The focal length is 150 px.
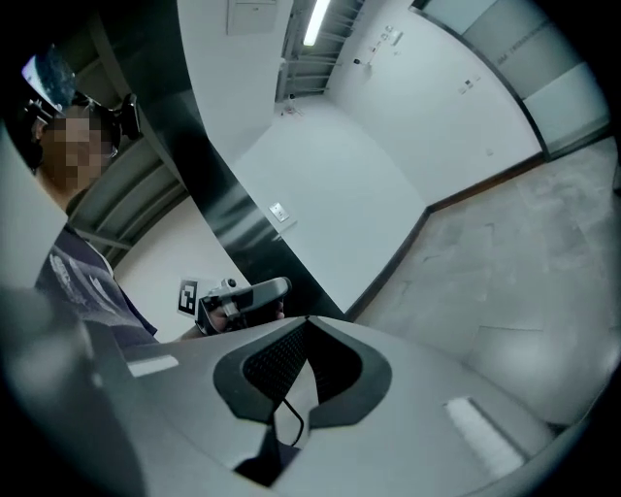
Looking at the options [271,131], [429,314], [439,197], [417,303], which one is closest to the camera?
[429,314]

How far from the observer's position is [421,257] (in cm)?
161.8

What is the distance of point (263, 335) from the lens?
0.269 ft

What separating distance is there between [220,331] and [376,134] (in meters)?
3.412

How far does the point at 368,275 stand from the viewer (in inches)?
69.89

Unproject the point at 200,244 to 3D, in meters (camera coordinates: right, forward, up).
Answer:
(-1.490, 1.744, 0.023)

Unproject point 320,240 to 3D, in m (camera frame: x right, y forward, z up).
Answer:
(0.132, 1.694, 0.065)

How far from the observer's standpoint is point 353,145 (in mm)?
2177

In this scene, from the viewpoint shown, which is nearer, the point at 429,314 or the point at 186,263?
the point at 429,314

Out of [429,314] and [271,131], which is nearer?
[429,314]

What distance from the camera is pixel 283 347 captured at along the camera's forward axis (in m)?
0.083

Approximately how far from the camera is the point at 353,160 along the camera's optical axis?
208.8cm

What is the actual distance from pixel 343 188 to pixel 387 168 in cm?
118.9

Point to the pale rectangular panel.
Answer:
(254, 14)

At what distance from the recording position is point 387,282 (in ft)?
5.764

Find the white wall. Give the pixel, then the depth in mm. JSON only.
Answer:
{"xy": [349, 184], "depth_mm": 1957}

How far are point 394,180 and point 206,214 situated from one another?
281.6 centimetres

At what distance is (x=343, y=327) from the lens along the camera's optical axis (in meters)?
0.091

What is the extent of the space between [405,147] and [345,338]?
10.362 feet
